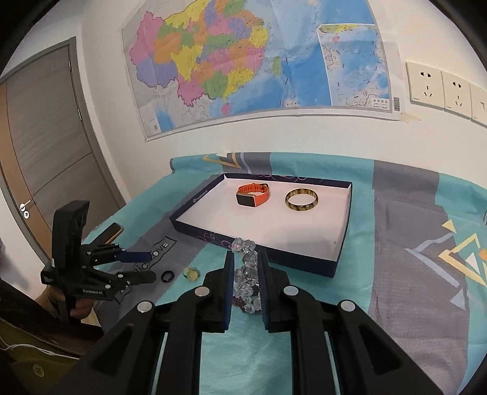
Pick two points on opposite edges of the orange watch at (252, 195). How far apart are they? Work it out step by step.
Real size ≈ 6.5 cm
Edge pixels: (236, 195), (269, 195)
Size in pixels = 269 − 236 = 33 px
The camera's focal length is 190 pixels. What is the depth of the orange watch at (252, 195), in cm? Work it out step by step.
Distance from the camera = focal length × real size ÷ size in pixels = 190 × 6.5 ÷ 33 = 37.4 cm
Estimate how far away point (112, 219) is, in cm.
46.5
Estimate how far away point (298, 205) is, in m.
0.310
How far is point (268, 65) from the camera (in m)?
0.324
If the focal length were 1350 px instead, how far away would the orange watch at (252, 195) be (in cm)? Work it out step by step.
Distance from the camera = focal length × real size ÷ size in pixels = 1350 × 6.5 ÷ 33 = 265.9 cm
